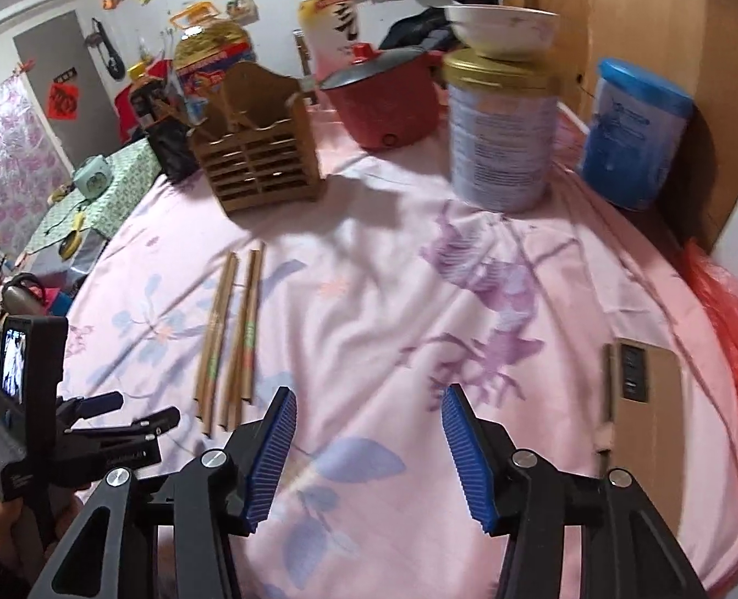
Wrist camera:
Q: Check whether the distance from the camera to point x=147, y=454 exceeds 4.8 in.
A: yes
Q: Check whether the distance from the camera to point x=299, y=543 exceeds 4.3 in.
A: yes
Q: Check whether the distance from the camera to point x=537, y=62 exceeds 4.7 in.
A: yes
